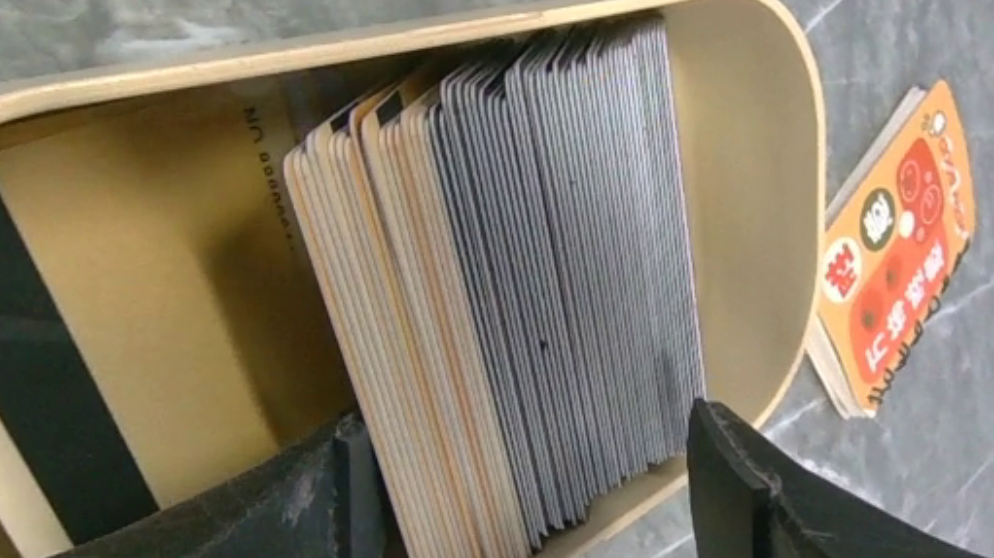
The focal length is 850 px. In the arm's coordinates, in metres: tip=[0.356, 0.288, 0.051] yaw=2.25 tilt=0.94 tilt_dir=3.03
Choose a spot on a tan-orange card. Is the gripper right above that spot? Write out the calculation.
Tan-orange card: pixel (905, 224)
Going straight down, the gripper lands at: (520, 410)
Offset right in the image ≈ 0.205 m
Offset up in the image ≈ 0.007 m
Image right, in the arm's axes = (cos(yaw), sin(yaw)) = (cos(2.25), sin(2.25)) = (-0.628, 0.778)
Image up, in the arm's axes = (-sin(yaw), cos(yaw)) = (-0.778, -0.628)
Move = offset right × image right + offset up × image up = 0.205 × (-0.628, 0.778) + 0.007 × (-0.778, -0.628) = (-0.134, 0.155) m
New position = tip + move = (0.356, 0.288) + (-0.134, 0.155) = (0.222, 0.443) m
Length of the move = √((-0.134)² + 0.155²) = 0.205 m
Lined up (within 0.02 m)? 0.205 ≥ 0.02, so no
